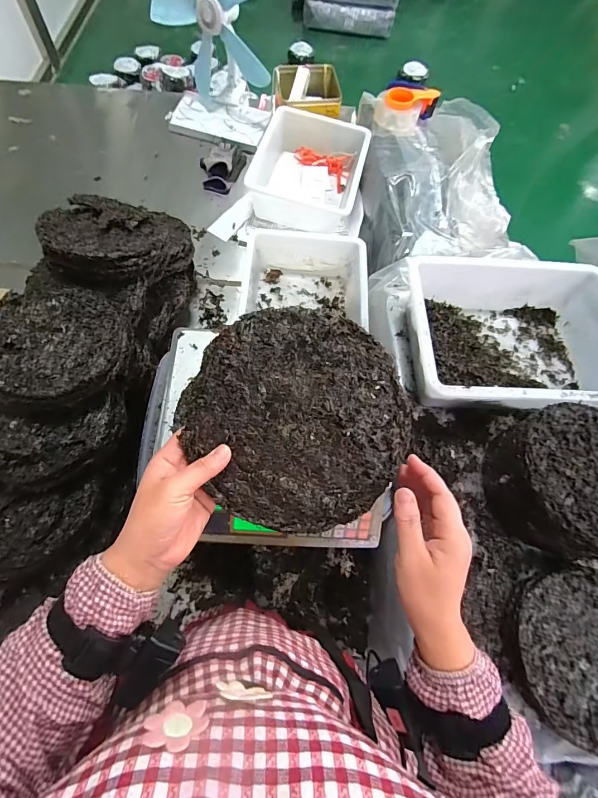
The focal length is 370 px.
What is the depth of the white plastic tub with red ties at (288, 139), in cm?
104.5
